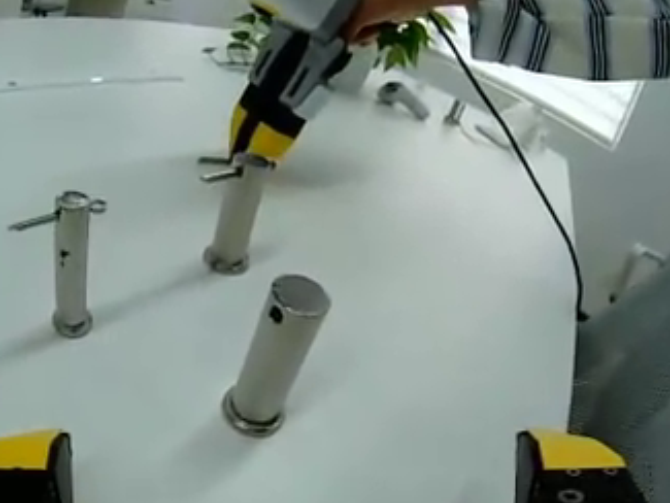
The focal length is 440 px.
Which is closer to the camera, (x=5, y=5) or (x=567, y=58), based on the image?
(x=567, y=58)

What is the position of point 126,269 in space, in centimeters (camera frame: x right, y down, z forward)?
(-10.9, 0.9, 20.9)

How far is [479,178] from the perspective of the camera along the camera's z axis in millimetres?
657

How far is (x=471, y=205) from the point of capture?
1.689 ft

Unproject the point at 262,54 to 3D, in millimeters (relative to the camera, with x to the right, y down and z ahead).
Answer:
(-58, -166, 335)

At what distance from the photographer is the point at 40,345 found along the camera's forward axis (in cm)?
14.8

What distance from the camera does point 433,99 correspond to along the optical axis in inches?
55.25

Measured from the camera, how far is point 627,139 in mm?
1883

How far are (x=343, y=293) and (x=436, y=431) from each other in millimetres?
103

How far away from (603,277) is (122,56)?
2.447 meters

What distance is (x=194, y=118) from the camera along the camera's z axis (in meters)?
0.435

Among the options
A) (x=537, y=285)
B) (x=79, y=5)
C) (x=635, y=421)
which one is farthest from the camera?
(x=79, y=5)

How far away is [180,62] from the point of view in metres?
0.657

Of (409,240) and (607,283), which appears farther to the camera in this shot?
(607,283)

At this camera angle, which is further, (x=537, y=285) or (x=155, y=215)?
(x=537, y=285)

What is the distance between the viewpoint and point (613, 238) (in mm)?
2043

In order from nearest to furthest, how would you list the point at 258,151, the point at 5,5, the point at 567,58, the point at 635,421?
the point at 635,421
the point at 567,58
the point at 258,151
the point at 5,5

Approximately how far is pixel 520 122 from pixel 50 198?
139.8cm

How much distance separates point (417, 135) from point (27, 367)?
73.1 cm

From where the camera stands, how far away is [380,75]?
4.406 ft

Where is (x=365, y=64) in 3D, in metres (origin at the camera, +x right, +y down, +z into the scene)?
(0.072, -0.391, 0.855)

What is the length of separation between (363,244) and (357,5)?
0.590 feet

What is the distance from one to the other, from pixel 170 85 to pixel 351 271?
0.396 meters
